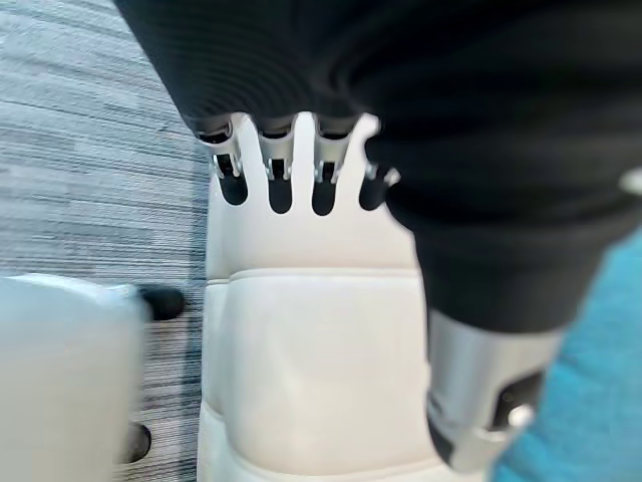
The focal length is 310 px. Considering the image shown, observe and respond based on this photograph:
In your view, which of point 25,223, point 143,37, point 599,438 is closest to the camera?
point 143,37

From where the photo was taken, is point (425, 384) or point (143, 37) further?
point (425, 384)

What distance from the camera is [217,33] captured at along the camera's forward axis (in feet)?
0.198

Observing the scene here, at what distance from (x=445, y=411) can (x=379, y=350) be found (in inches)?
10.17

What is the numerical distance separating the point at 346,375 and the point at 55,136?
626 mm

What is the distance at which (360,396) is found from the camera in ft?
1.020

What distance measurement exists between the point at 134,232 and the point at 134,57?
1.102 ft

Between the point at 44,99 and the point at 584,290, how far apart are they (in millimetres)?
767

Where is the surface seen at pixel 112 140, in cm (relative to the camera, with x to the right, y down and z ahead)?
(-39.0, -21.8, 57.4)

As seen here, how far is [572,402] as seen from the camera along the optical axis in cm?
31.5

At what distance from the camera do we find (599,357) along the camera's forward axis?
313 mm

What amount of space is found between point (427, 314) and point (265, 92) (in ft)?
0.210

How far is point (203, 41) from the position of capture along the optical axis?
0.063 metres

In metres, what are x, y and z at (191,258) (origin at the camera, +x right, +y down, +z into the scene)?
(-0.267, -0.003, 0.616)

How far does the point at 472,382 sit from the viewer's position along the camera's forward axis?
65 millimetres

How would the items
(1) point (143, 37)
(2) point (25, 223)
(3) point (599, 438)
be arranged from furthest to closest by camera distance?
(2) point (25, 223)
(3) point (599, 438)
(1) point (143, 37)

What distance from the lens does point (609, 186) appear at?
4.6 cm

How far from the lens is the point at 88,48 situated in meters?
0.569

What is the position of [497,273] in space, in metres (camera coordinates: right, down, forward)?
(0.028, 0.002, 0.052)

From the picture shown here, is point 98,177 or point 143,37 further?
point 98,177

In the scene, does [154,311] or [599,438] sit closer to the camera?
[599,438]

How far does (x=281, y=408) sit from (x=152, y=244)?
1.441 feet

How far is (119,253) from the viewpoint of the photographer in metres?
0.565
